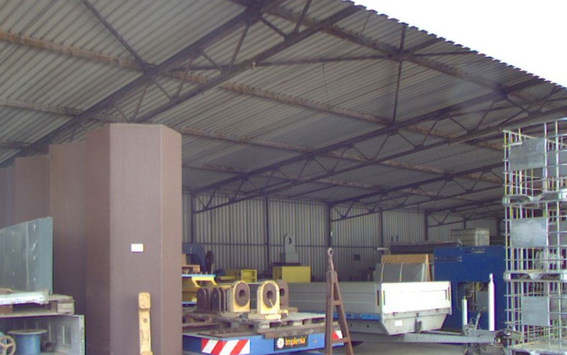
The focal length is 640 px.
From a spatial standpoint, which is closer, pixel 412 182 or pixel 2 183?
pixel 2 183

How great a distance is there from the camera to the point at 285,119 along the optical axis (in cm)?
1637

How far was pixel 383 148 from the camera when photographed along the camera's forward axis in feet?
67.5

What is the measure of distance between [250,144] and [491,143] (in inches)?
296

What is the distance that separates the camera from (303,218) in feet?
89.0

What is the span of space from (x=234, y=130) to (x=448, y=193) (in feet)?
50.8

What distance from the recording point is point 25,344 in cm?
512

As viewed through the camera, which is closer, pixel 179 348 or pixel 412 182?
pixel 179 348

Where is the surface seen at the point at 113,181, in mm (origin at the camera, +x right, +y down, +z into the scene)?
(-1572, 23, 5811)

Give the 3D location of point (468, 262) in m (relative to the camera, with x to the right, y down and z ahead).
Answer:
(3.20, 1.45, 11.68)

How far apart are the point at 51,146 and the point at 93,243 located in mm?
1335

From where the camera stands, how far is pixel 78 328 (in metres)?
5.23

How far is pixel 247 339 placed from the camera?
251 inches

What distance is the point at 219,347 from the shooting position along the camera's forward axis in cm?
623

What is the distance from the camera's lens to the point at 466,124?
18711mm

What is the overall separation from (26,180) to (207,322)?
2.71m

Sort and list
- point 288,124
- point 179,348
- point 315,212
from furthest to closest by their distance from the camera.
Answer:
1. point 315,212
2. point 288,124
3. point 179,348

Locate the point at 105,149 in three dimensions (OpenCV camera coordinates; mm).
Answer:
(-1664, -258, 5880)

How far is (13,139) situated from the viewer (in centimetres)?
1540

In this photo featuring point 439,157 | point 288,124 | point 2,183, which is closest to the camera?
point 2,183

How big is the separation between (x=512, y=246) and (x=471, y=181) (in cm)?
1713

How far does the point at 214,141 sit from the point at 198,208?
614cm
